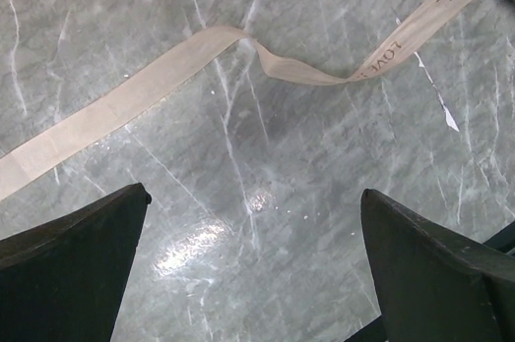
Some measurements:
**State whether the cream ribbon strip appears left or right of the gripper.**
left

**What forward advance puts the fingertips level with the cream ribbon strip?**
roughly 9.0 cm

